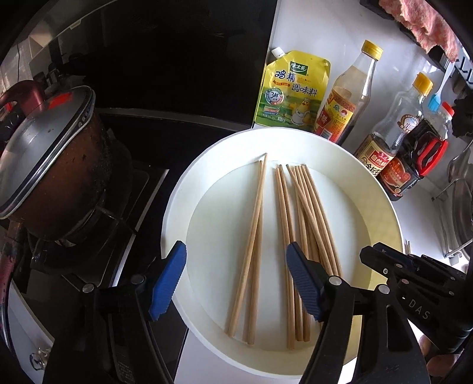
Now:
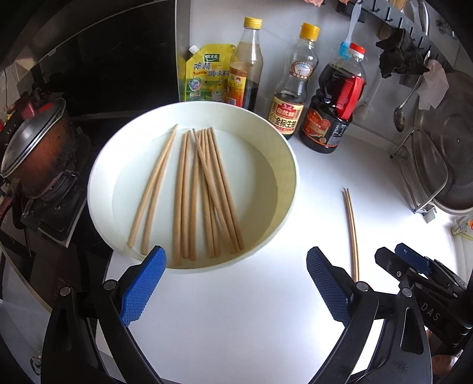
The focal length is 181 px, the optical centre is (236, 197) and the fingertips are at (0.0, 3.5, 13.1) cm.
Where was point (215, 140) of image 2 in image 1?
[315, 186]
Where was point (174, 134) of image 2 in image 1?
[264, 168]
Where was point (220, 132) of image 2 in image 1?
[315, 173]
